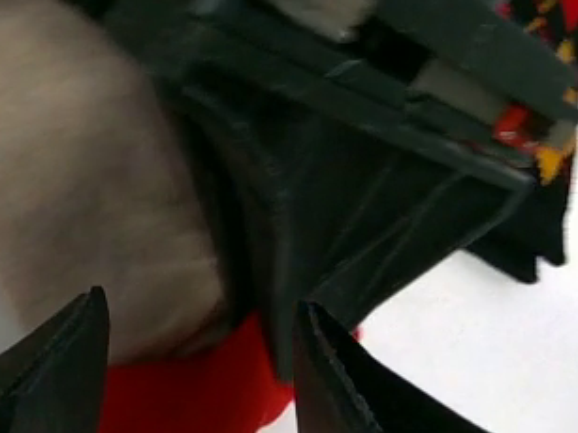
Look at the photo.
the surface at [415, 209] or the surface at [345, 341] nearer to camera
surface at [345, 341]
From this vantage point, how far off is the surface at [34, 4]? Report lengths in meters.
0.177
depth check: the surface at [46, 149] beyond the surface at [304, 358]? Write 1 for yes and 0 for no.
1
